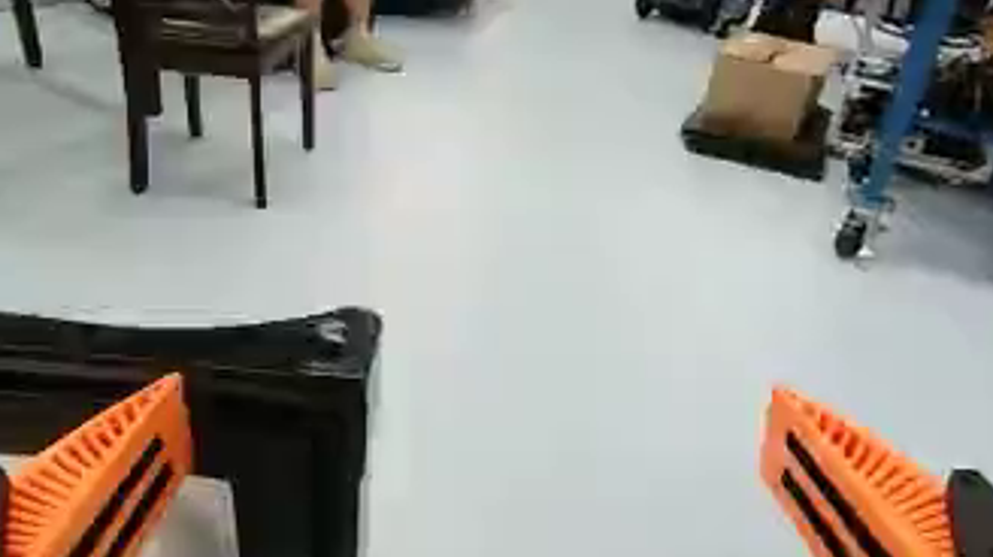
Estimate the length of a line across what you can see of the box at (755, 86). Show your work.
Physical size ≈ 37.5 cm
Edges: (714, 77), (814, 99)
Apparent size = √((814 − 714)² + (99 − 77)²) = 102 px
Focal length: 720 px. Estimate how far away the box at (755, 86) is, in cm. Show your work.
Distance = focal length × physical size ÷ apparent size = 720 × 37.5 ÷ 102 = 264.7 cm
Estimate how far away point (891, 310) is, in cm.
185.4
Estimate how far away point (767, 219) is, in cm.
227.7
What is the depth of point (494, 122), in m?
2.809
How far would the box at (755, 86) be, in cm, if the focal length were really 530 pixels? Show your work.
Distance = focal length × physical size ÷ apparent size = 530 × 37.5 ÷ 102 = 194.9 cm
